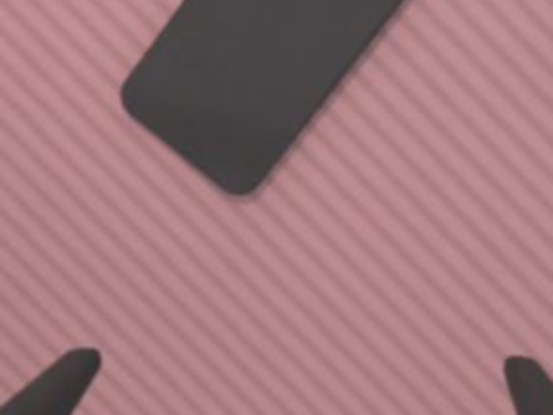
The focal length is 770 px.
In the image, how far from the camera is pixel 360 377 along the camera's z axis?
1.169 ft

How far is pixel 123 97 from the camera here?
35.0 cm

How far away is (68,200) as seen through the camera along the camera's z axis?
0.37 meters

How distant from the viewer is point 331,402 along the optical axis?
1.182ft

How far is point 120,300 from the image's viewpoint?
0.37 meters

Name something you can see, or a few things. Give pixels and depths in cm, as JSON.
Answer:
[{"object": "phone", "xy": [288, 4], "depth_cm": 33.2}]

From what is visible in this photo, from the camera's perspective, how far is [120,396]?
1.241 ft
